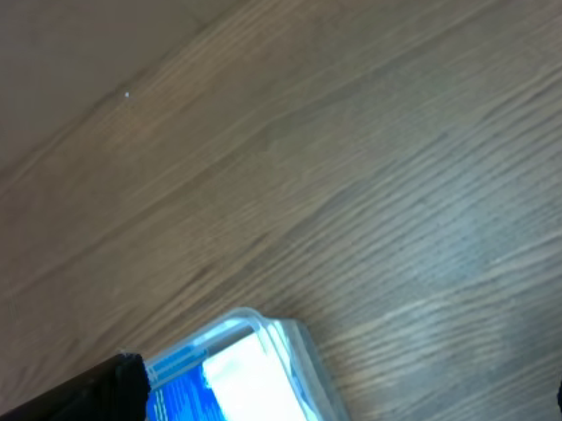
Up or down from the gripper's aim in the wrist cam: how far to the container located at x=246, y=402 in metres? Round it.
Nudge it 0.21 metres down.

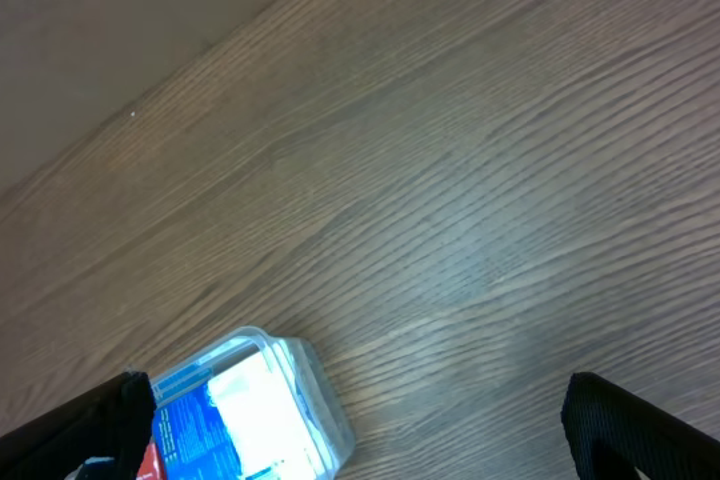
Up or down from the gripper's aim in the wrist cam: how far to the container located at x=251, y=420 in metres? Round it.
Nudge it 0.21 metres down.

